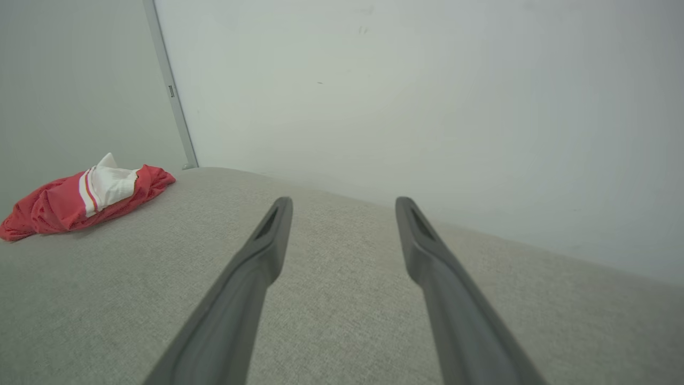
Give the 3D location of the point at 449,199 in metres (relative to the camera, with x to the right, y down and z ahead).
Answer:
(0.211, 0.019, 0.507)

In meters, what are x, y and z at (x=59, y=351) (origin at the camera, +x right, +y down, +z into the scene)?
(-0.214, 0.124, 0.183)

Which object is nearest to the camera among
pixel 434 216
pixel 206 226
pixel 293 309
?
pixel 293 309

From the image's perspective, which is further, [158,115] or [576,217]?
[158,115]

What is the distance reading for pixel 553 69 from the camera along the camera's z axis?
0.355 metres

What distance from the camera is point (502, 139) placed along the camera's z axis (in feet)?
1.383

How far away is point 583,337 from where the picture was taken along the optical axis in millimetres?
179

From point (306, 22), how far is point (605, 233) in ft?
2.142

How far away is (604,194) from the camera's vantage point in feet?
1.224

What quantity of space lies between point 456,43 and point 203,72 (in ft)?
2.312

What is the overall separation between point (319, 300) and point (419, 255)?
0.162 metres

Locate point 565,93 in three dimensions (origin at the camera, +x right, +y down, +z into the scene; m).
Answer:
(0.319, -0.135, 0.358)

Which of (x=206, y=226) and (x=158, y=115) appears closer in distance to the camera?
(x=206, y=226)

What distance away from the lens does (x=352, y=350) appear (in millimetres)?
178

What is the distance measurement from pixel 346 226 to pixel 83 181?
1.374 feet

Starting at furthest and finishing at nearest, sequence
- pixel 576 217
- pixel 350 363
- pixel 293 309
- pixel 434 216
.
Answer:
pixel 434 216
pixel 576 217
pixel 293 309
pixel 350 363

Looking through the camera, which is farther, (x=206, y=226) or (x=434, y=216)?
(x=434, y=216)

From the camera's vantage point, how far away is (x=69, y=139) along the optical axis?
0.673m

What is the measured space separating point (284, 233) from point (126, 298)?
0.761 feet

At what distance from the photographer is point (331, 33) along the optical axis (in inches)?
20.27

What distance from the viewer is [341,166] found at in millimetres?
618

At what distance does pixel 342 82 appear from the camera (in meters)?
0.540

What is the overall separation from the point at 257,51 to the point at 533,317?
70.7 centimetres
